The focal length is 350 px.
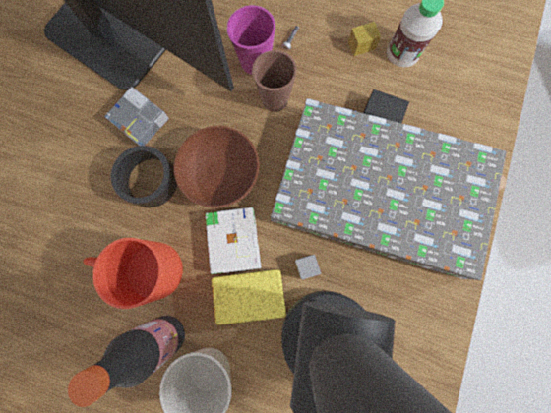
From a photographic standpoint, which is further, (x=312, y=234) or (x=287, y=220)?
(x=312, y=234)

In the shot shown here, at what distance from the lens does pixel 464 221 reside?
50.9cm

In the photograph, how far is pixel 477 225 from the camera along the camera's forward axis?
20.00 inches

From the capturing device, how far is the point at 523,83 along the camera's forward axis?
598 mm

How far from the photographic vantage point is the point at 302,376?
14.89 inches

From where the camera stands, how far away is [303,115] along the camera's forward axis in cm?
53.7

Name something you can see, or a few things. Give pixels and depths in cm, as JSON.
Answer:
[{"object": "monitor", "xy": [144, 5], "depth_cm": 42.9}, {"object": "box", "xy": [137, 117], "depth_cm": 56.7}, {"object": "cup", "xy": [275, 76], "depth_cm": 56.5}]

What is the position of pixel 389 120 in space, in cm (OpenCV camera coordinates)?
(17.4, -13.3, 53.5)

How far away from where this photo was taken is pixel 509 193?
121.5cm

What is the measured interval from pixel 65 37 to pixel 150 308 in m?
0.51

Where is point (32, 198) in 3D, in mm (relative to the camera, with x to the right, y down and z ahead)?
(-415, -14, 575)

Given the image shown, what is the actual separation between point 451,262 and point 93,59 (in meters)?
0.68

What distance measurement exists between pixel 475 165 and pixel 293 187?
27.0 cm

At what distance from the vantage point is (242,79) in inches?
23.82

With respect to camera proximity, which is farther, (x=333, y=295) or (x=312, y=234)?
(x=312, y=234)

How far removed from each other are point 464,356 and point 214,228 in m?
0.42

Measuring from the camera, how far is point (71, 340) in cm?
53.8
